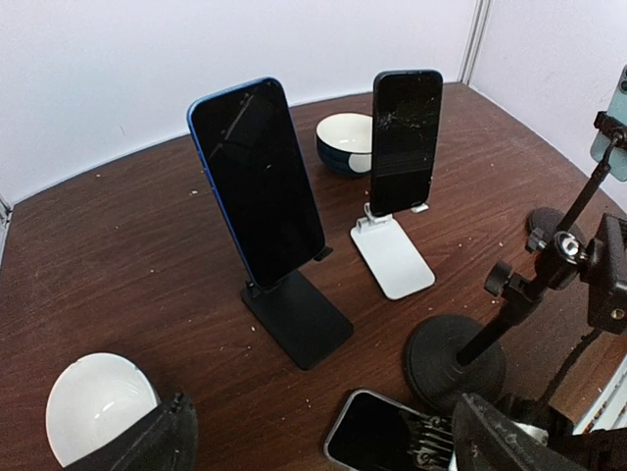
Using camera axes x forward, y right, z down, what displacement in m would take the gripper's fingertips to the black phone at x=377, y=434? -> (0.168, 0.049, 0.116)
